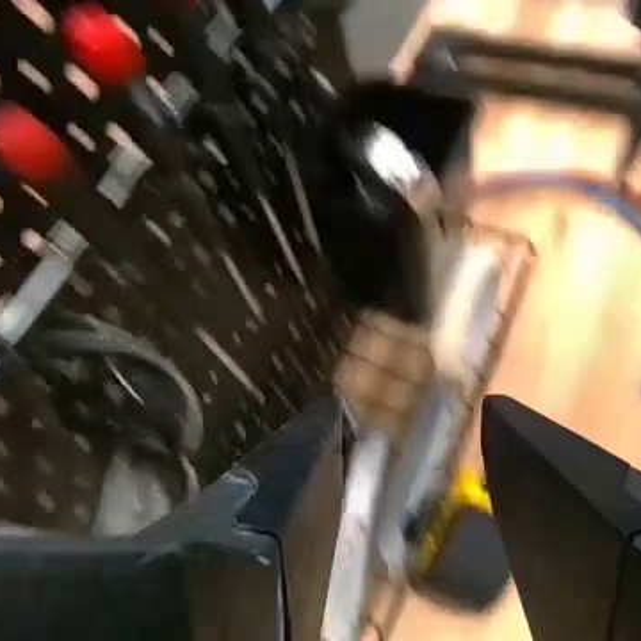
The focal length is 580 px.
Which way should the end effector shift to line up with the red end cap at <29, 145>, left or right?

left

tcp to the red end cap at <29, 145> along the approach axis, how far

~8.6cm

